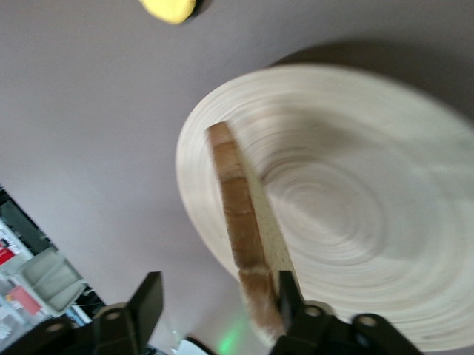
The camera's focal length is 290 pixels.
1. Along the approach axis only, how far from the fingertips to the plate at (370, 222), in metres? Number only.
0.076
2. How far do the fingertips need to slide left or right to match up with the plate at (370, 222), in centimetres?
right: 12.2
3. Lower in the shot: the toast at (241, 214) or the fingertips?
the fingertips
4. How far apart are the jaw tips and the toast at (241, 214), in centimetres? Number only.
4.2
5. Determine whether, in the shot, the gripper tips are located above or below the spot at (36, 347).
above
